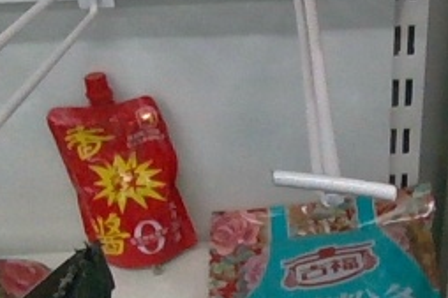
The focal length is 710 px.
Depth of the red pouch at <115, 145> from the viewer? 58.3 cm
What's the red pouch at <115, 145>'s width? 8.8 cm
